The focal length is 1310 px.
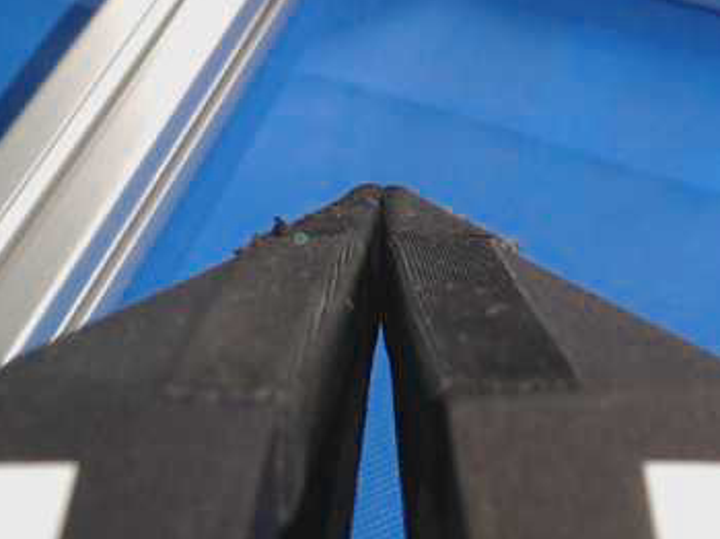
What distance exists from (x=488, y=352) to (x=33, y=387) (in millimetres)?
29

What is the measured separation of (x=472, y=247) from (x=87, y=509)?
60 mm

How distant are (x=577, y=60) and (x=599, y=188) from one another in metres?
0.041

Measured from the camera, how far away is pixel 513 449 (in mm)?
71

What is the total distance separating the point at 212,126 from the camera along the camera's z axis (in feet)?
0.973

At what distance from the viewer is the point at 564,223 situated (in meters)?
0.294

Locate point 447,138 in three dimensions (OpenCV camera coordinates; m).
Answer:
(0.021, -0.031, 0.307)

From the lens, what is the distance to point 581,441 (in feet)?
0.234

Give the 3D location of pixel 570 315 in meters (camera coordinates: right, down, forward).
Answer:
(0.015, 0.003, 0.095)

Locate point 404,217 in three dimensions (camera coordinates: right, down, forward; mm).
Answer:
(5, -6, 137)

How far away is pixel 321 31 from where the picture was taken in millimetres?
326

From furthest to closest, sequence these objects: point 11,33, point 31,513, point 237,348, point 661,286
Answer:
point 11,33, point 661,286, point 237,348, point 31,513

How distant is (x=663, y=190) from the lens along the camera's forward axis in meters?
0.302

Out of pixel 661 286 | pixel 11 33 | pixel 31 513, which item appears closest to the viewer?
pixel 31 513

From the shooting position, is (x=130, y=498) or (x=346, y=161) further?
(x=346, y=161)

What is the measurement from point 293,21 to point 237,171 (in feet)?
0.168

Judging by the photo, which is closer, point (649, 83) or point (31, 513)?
point (31, 513)

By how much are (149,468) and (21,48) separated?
0.869ft

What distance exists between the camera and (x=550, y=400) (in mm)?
75

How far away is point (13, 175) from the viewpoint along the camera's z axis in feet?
0.815

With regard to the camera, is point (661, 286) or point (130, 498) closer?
point (130, 498)

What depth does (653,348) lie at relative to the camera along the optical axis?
85 mm
